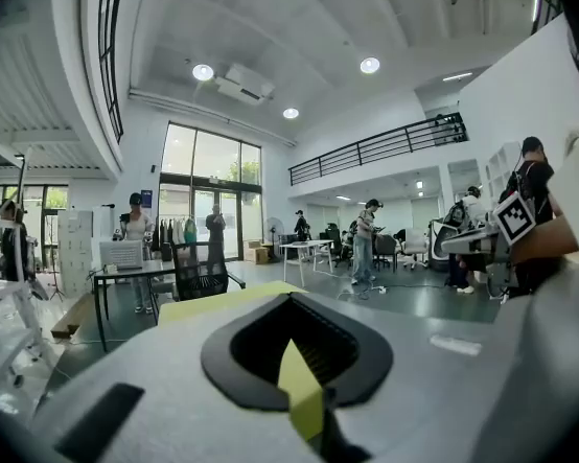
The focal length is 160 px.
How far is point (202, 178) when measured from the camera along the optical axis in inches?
164.38

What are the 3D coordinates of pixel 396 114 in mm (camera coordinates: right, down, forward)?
(3176, -3345, 3384)

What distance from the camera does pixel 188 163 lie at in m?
3.876

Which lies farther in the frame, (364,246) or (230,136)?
(230,136)

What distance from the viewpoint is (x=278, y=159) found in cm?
600.0

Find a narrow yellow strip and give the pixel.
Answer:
(299, 393)

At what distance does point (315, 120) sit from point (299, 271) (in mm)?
5490

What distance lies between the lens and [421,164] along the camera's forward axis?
10.179 feet

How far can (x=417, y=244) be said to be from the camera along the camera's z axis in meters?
3.069

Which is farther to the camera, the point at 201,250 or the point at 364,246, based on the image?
the point at 364,246

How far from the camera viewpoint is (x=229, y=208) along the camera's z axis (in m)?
4.877

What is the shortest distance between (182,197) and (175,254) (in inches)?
136.15

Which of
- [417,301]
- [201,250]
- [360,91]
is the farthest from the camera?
[360,91]

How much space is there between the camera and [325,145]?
511.5 centimetres

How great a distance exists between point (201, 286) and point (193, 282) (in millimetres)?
78

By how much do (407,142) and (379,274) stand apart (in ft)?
11.527

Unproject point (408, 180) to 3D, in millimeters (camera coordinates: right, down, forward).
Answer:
(3673, -1511, 4072)

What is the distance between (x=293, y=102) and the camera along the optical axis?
4.649 meters
